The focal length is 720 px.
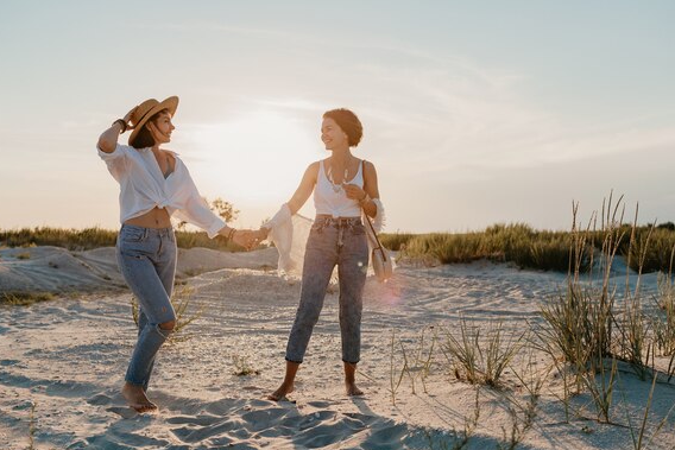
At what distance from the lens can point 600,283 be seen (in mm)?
11928

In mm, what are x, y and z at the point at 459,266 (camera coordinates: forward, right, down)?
(15518, 2619, 895)

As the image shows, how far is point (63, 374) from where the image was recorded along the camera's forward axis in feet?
21.1

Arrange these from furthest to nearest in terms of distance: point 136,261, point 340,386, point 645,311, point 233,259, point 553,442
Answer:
point 233,259 > point 645,311 > point 340,386 > point 136,261 > point 553,442

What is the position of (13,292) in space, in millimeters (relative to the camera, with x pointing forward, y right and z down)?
(11953, -5423, 1134)

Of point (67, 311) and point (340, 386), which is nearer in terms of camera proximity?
point (340, 386)

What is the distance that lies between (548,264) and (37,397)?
1131 centimetres

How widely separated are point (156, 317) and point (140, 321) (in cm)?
39

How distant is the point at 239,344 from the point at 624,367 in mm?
4423

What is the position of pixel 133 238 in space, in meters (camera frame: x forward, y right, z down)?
(4.56, -1.30, 0.08)

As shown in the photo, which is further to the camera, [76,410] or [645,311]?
[645,311]

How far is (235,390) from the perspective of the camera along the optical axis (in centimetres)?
584

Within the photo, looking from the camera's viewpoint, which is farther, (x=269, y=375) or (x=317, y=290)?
(x=269, y=375)

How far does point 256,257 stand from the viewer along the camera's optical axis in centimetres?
1935

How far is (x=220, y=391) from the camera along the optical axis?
5.78 metres

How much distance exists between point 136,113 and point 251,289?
27.1 feet

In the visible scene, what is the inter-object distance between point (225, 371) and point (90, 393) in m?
1.32

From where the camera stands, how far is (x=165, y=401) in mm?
5398

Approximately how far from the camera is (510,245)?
1588 centimetres

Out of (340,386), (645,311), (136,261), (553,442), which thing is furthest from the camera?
(645,311)

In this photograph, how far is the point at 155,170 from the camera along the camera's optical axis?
15.5ft

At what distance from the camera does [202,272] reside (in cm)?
1668

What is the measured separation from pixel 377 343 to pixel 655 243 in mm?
8534
